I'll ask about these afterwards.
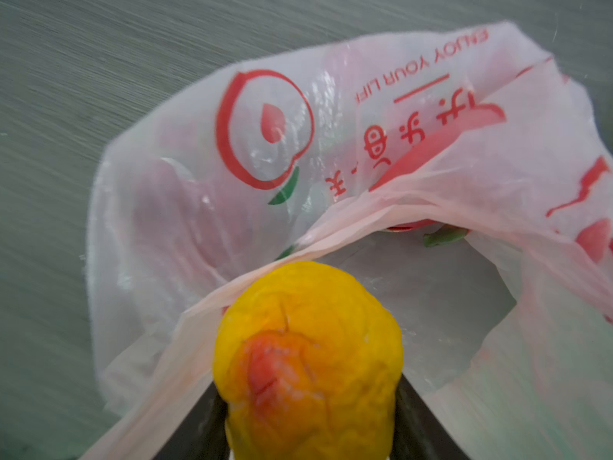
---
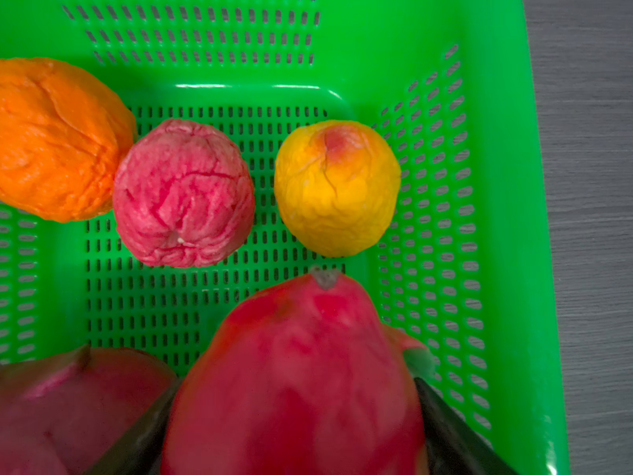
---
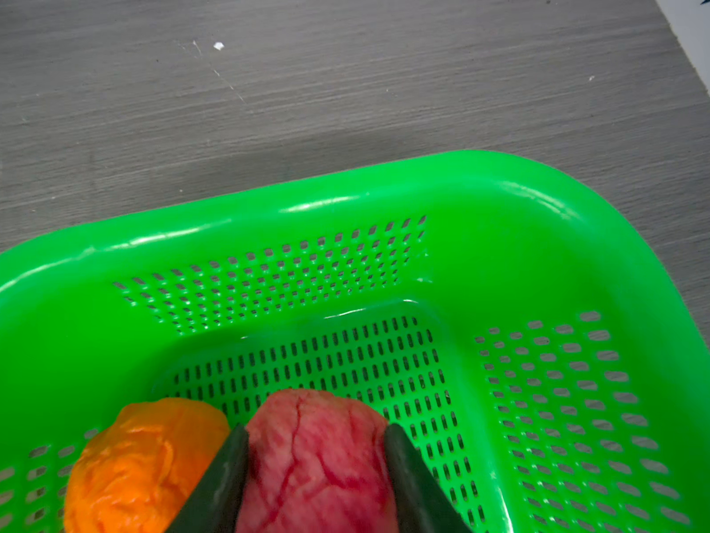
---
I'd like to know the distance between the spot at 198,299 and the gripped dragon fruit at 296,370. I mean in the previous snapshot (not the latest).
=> 131 millimetres.
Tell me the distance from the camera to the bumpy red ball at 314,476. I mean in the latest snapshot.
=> 75 millimetres.
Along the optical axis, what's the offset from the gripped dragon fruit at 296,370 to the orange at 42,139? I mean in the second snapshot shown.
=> 43 millimetres.
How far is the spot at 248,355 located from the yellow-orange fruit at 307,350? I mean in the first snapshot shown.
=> 16 millimetres.
